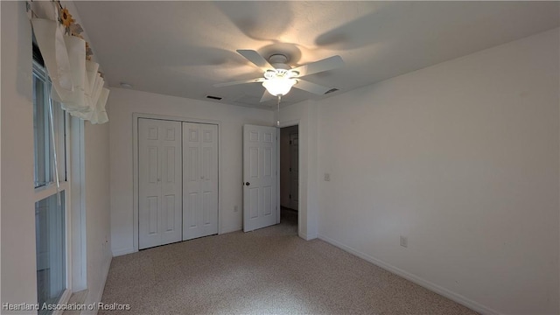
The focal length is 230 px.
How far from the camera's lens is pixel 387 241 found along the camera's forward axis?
2711 millimetres

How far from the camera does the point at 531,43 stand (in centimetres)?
173

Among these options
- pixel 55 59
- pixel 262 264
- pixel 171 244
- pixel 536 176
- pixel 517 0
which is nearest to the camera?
pixel 55 59

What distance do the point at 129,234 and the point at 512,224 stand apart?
4.20 metres

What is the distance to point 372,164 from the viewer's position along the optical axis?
2.89m

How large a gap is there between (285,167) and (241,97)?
2879 millimetres

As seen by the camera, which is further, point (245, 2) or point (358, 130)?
point (358, 130)

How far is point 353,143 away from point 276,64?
5.63 ft

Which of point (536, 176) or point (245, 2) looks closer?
point (245, 2)

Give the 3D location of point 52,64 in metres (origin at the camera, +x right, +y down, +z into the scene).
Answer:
(-0.87, -0.36, 0.86)

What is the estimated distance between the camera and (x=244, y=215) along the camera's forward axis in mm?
3934

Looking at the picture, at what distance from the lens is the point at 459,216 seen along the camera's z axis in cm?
212

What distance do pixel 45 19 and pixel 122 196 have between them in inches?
108

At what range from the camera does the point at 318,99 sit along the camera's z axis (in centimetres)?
356

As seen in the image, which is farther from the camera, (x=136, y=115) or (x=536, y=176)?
(x=136, y=115)

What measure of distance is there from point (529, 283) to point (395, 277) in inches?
42.2

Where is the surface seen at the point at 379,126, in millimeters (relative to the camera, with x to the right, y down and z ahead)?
(1233, -386, 2801)

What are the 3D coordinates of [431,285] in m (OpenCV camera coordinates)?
(1.55, 1.31, 2.30)

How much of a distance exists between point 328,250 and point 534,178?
2.27 m

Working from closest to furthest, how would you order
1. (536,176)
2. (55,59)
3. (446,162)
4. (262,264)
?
(55,59)
(536,176)
(446,162)
(262,264)

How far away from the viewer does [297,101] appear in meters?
3.68

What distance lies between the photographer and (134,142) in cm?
315

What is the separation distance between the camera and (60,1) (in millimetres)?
1177
